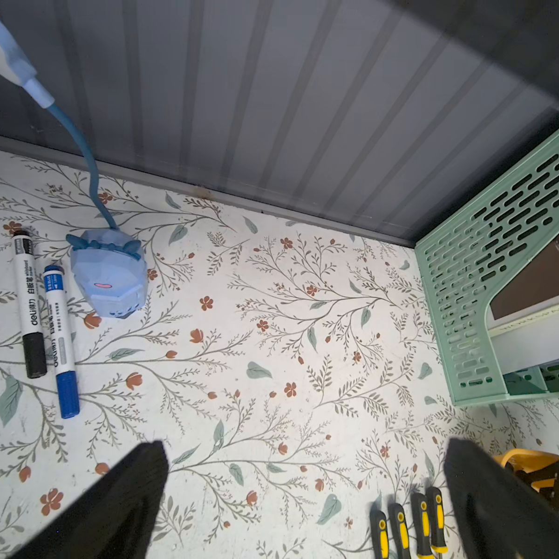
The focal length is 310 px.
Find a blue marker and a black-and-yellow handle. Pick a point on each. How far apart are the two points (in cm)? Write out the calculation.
Blue marker: at (61, 336), depth ≈ 29.6 cm
Black-and-yellow handle: at (433, 494), depth ≈ 38.1 cm
Offset in the image plane ≈ 43.4 cm
Depth offset = 38.1 − 29.6 = 8.5 cm
Distance = √(offset in the image plane² + depth offset²) = √(43.4² + 8.5²) = 44.2 cm
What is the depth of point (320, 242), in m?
0.480
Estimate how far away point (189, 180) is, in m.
0.457
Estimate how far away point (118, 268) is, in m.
0.267
